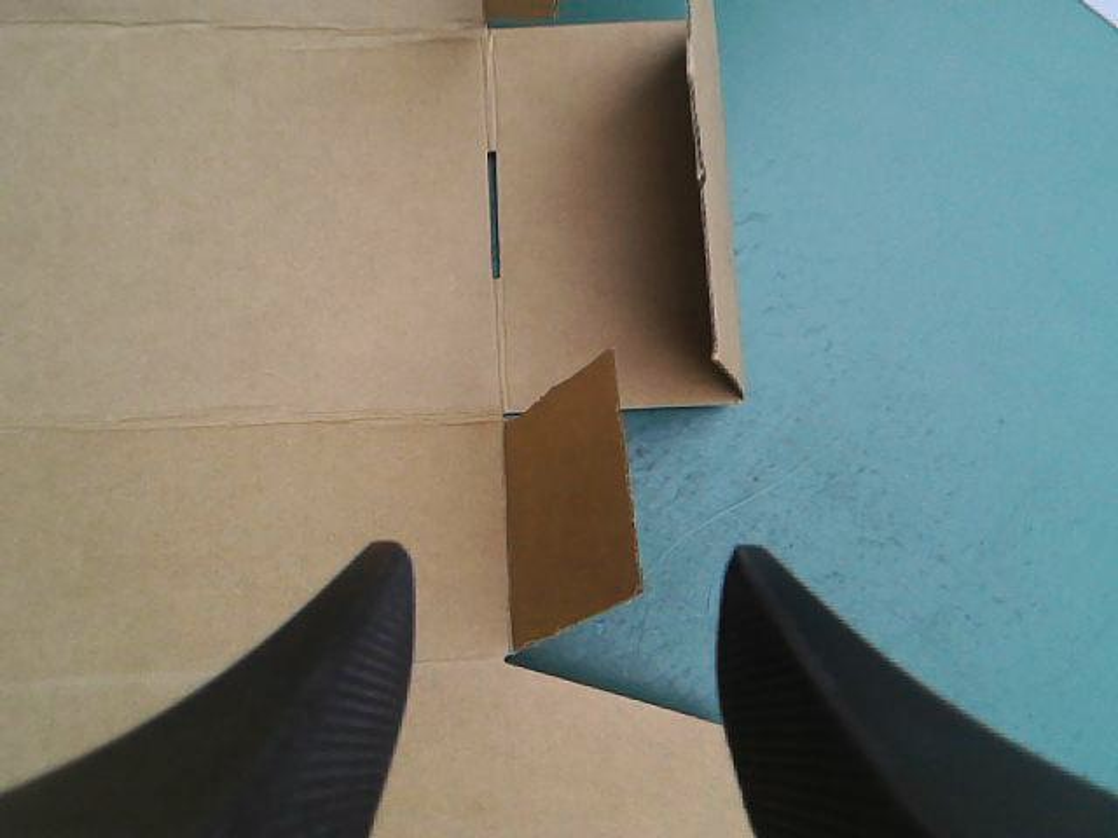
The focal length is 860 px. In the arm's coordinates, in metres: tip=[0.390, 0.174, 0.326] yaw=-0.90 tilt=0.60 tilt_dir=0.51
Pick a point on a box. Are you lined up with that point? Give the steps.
Box: pixel (317, 236)
Going straight down, the gripper lands at: (491, 587)
Offset right in the image ≈ -0.080 m
Offset up in the image ≈ 0.148 m
Image right, in the arm's axes = (cos(yaw), sin(yaw)) = (cos(-0.90), sin(-0.90)) = (0.622, -0.783)
Image up, in the arm's axes = (-sin(yaw), cos(yaw)) = (0.783, 0.622)
Move = offset right × image right + offset up × image up = -0.080 × (0.622, -0.783) + 0.148 × (0.783, 0.622) = (0.066, 0.155) m
New position = tip + move = (0.390, 0.174) + (0.066, 0.155) = (0.456, 0.329) m
Length of the move = √(0.066² + 0.155²) = 0.168 m
Lined up (within 0.02 m)? 0.168 ≥ 0.02, so no
